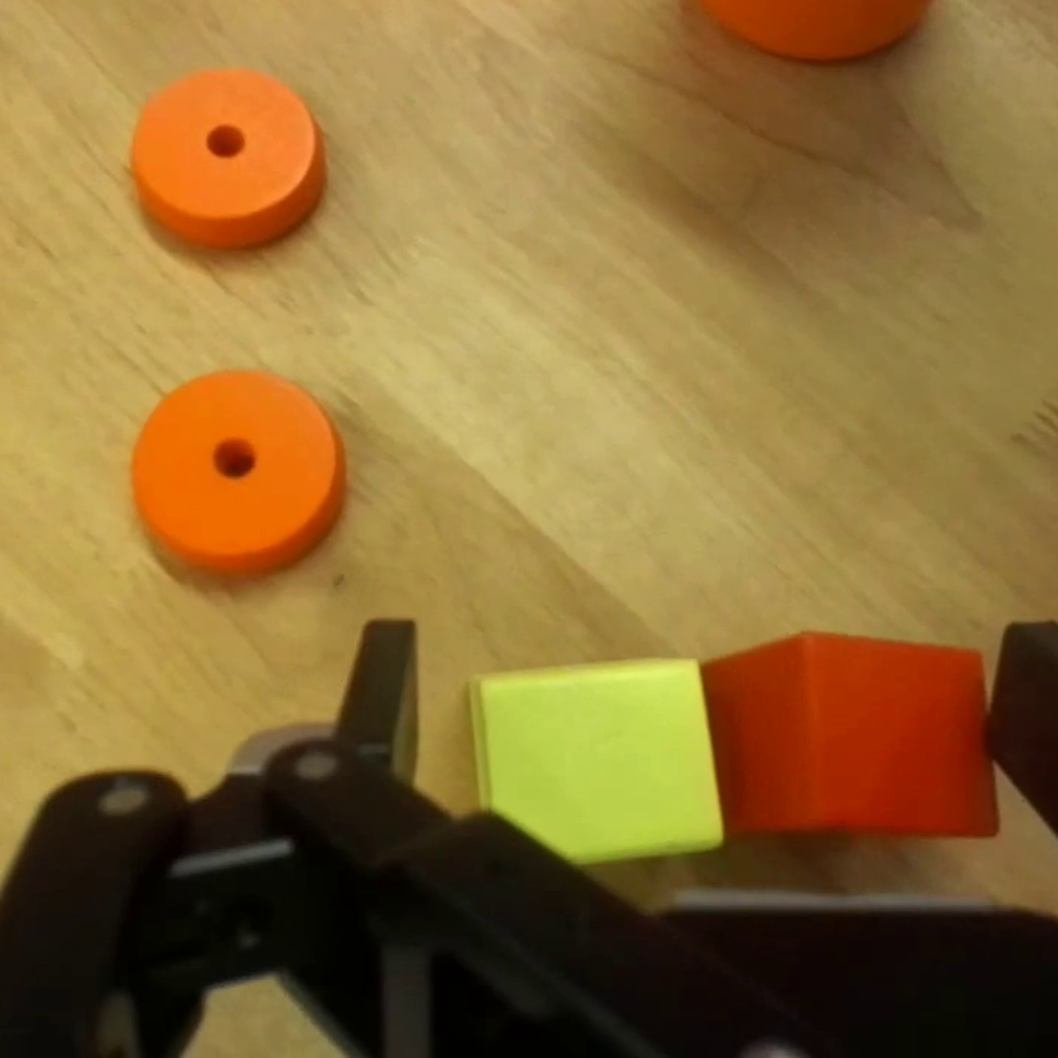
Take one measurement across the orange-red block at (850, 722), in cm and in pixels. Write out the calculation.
True size ~ 2.9 cm
Edge pixels: (850, 637), (850, 830)
Apparent size = 830 - 637 = 193 px
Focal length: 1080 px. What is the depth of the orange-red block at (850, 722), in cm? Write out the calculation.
Depth = focal length * true size / apparent size = 1080 * 2.9 / 193 = 16.2 cm
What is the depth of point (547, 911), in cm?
8.6
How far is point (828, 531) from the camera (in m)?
0.20
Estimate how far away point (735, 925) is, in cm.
9.3
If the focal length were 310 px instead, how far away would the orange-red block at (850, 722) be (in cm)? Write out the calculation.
Depth = focal length * true size / apparent size = 310 * 2.9 / 193 = 4.7 cm
